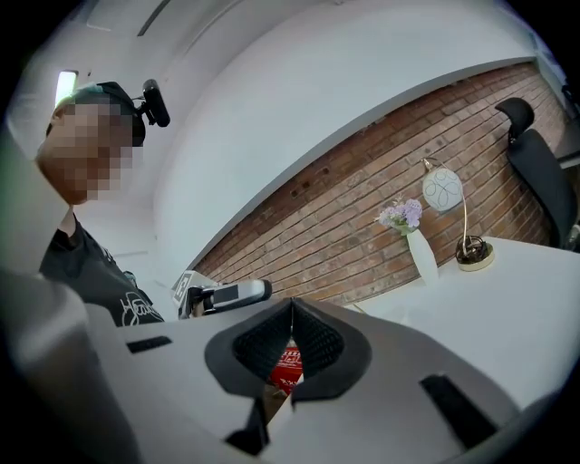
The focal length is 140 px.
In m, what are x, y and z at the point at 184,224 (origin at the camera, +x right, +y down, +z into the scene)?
(-1.036, -0.068, 1.127)

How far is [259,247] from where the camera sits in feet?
2.82

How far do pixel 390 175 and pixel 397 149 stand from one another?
5.14 inches

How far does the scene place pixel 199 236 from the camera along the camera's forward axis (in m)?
0.98

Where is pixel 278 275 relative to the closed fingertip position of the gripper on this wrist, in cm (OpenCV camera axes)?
(-7.0, 21.0, 69.3)

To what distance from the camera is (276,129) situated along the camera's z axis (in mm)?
585

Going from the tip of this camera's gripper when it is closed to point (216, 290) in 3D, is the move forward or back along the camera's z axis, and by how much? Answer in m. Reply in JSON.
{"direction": "forward", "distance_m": 0.066}

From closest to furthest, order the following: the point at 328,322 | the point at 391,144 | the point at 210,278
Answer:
the point at 328,322 < the point at 391,144 < the point at 210,278

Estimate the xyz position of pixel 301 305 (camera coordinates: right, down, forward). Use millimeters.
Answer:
(7, 54, 92)

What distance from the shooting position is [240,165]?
2.322 ft

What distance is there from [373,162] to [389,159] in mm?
73

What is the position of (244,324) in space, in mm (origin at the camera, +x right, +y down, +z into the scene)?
(-25, 50, 62)

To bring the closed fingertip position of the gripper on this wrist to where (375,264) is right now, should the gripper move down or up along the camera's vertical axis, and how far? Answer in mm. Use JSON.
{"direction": "down", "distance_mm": 93}

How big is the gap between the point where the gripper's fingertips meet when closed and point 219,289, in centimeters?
11.9

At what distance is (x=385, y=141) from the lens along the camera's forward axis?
0.49 meters

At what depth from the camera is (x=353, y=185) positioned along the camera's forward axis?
0.57 m

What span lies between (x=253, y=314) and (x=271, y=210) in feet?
2.46

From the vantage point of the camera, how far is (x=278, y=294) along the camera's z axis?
80.9 cm

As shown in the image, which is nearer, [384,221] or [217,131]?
[384,221]

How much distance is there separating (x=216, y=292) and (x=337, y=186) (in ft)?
2.05

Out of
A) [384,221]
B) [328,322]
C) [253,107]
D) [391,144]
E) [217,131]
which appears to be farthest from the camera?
[217,131]

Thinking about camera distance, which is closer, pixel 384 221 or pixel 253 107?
pixel 384 221

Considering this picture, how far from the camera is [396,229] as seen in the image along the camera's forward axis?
49.7 centimetres

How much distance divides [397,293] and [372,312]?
0.449 feet

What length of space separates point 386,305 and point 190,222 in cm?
145.7

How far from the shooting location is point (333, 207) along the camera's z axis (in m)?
0.62

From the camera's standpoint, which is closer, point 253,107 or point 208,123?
point 253,107
